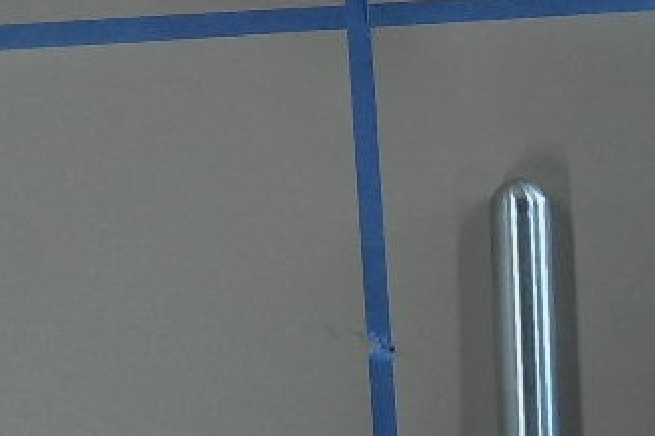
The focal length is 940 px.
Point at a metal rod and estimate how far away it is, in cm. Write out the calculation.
Pixel: (522, 209)
Opposite edges: (500, 404), (556, 403)
Apparent span = sqrt((556 - 500)^2 + (404 - 403)^2) = 56 px
Physical span ≈ 2.2 cm
Distance = focal length * physical span / apparent span = 940 * 2.2 / 56 = 36.9 cm
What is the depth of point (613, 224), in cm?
39.0
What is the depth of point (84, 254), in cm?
38.2
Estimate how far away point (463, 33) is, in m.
0.387
